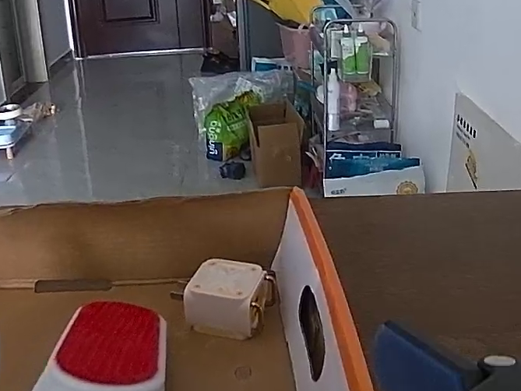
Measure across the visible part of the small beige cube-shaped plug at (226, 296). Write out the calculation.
Actual span ≈ 4.8 cm
Edges: (220, 336), (233, 261)
Span in pixels = sqrt((233 - 220)^2 + (336 - 261)^2) = 76 px
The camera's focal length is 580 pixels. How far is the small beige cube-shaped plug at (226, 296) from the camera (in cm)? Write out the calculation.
Depth = focal length * actual span / span in pixels = 580 * 4.8 / 76 = 36.6 cm
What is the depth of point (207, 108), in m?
2.673
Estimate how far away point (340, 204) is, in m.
0.508
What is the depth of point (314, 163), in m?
2.098
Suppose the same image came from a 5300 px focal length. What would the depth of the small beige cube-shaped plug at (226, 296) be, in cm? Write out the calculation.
Depth = focal length * actual span / span in pixels = 5300 * 4.8 / 76 = 334.7 cm
